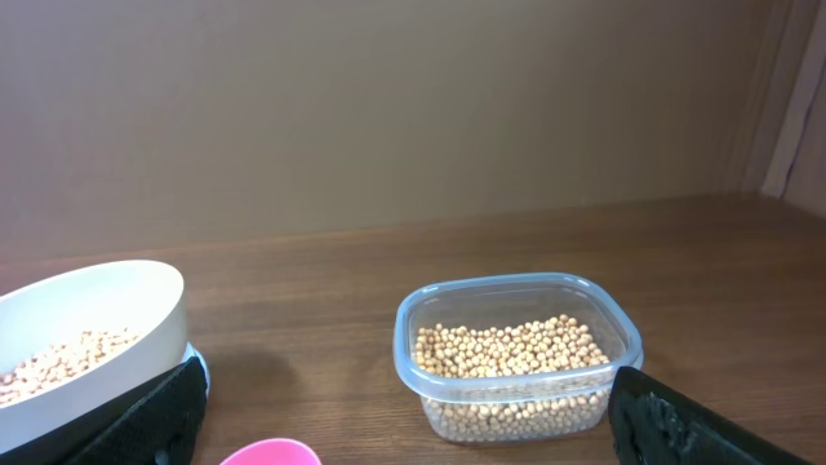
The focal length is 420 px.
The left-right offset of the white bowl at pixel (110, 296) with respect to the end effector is 0.265 meters left.
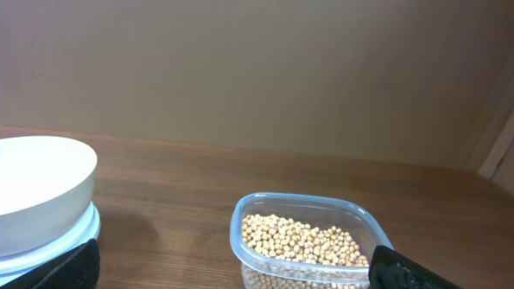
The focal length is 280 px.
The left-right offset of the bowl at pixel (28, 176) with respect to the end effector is 0.269 meters left.
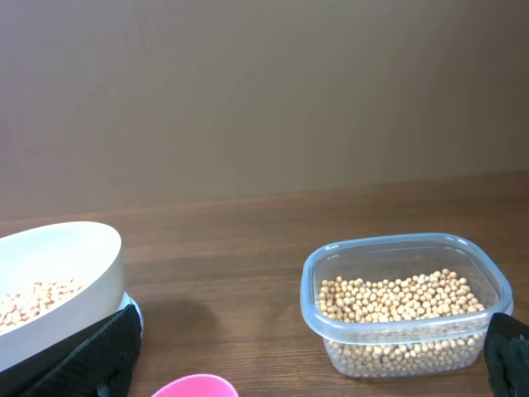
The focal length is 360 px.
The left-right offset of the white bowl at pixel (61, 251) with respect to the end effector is 0.263 meters left.
